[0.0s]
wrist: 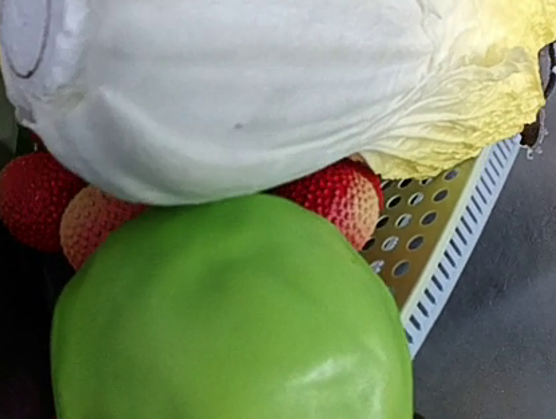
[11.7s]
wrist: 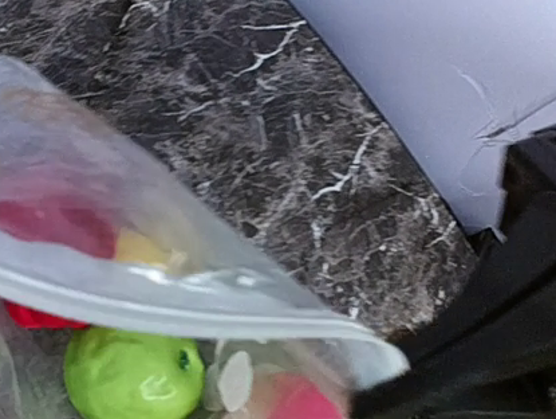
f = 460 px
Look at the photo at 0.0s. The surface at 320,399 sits 6.4 cm from the camera.
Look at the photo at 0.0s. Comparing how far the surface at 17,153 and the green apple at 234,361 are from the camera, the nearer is the green apple at 234,361.
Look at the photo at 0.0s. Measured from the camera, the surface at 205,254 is 7.1 cm away.
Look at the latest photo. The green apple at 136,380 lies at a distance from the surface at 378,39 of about 56.8 cm.
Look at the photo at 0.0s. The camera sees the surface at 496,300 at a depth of 33.6 cm.
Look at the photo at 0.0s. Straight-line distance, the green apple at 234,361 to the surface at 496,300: 33.3 cm.
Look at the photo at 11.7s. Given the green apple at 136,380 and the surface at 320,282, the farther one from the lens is the surface at 320,282.
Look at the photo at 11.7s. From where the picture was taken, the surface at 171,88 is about 42.2 cm away.
